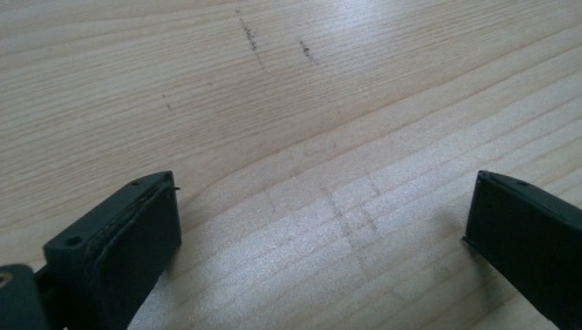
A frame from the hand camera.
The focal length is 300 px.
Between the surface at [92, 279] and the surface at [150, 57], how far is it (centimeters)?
About 11.0cm

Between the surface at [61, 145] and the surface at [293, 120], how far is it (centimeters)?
About 9.1cm

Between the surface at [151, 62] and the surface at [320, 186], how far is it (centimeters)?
About 9.5cm

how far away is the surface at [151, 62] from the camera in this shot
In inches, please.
About 5.3in

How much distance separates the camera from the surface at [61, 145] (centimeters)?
About 11.5cm

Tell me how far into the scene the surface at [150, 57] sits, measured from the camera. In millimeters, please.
About 135mm

